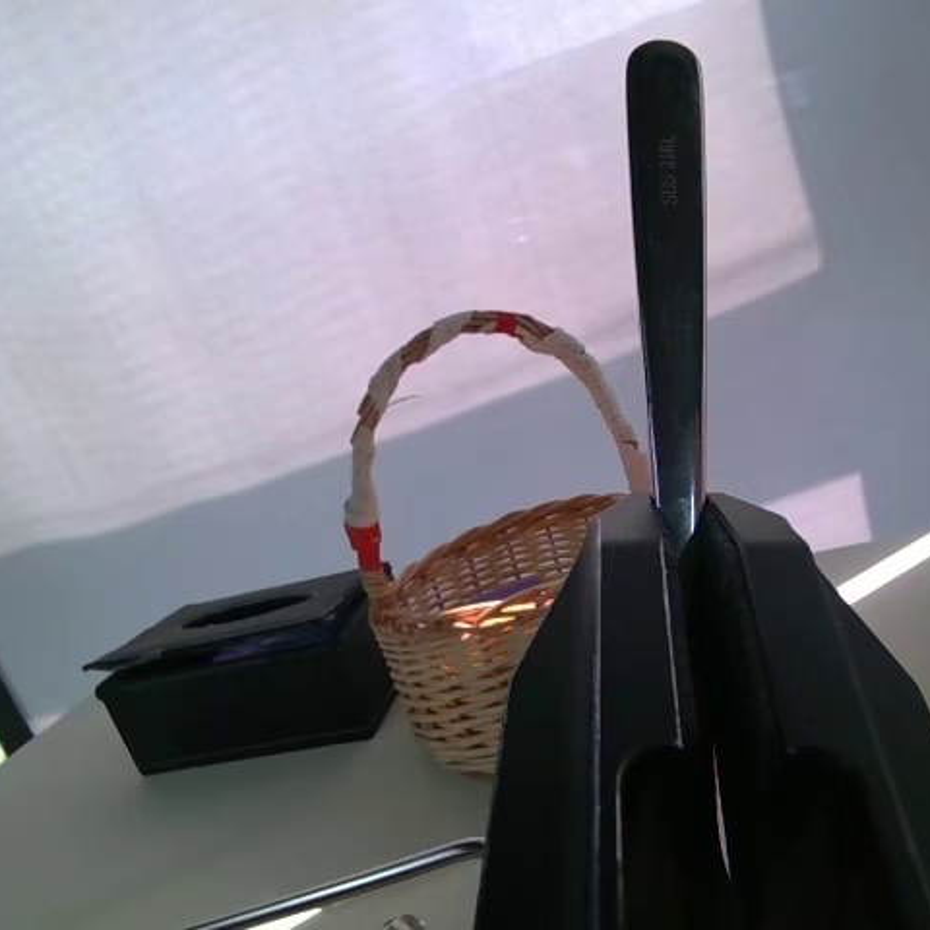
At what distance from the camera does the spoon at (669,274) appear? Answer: roughly 0.09 metres
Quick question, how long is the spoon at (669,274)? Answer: roughly 0.06 metres
